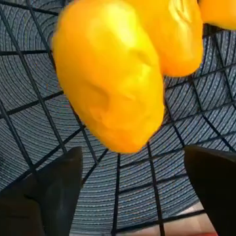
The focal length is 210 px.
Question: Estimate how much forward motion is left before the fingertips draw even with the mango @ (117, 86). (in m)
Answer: 0.007 metres.

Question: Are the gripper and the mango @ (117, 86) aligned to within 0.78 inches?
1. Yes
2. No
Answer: 2

